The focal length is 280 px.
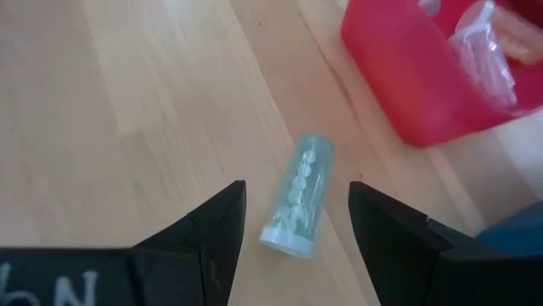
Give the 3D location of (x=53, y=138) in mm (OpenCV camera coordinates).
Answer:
(-118, -8, 148)

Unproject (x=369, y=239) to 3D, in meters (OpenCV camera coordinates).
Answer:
(0.032, 0.028, 0.089)

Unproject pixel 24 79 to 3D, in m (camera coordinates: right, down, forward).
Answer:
(-0.142, -0.043, 0.157)

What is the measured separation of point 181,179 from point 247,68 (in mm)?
85

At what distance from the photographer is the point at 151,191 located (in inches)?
5.79

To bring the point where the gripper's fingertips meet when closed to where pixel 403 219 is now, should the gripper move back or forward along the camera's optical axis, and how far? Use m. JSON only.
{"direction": "back", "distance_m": 0.034}

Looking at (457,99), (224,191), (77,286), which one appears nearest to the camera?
(77,286)

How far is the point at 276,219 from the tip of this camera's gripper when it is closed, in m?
0.034

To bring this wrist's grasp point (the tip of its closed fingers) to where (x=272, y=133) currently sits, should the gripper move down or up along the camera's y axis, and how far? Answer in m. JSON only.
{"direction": "up", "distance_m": 0.031}

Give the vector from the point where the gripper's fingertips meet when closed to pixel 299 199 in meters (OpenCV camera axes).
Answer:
(0.004, 0.005, 0.033)

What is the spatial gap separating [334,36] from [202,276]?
19.5 centimetres

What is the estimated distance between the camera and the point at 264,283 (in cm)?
14.1

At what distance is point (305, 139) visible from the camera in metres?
0.167

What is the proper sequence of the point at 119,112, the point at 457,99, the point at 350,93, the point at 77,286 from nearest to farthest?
the point at 77,286 → the point at 457,99 → the point at 119,112 → the point at 350,93

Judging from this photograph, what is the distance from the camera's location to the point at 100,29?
0.176 m

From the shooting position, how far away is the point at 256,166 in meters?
0.162

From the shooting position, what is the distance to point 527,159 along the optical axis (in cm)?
19.8

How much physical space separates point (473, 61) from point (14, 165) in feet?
0.961

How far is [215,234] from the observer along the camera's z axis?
2.90 inches

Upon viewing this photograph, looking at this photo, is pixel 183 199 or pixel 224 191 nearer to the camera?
pixel 224 191

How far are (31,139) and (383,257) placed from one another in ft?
0.586

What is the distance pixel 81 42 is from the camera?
17.1 centimetres

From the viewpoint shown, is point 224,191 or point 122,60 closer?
point 224,191

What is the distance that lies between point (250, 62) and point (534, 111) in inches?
6.12

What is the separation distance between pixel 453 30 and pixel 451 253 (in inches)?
9.54

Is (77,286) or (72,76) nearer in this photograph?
(77,286)

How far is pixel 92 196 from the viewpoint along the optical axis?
0.464ft
